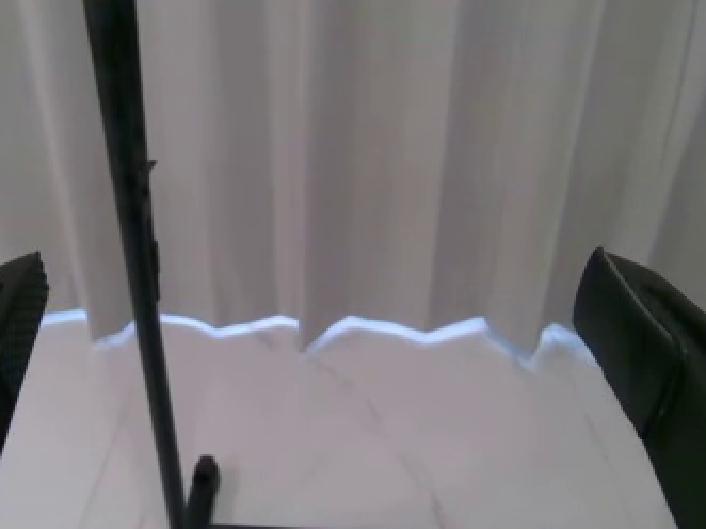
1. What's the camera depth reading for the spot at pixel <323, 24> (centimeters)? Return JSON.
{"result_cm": 110.7}
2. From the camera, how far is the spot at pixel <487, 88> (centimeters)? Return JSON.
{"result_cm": 118.5}
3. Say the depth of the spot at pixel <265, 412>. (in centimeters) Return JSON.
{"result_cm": 119.2}
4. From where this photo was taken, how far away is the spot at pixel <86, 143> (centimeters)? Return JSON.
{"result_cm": 118.3}
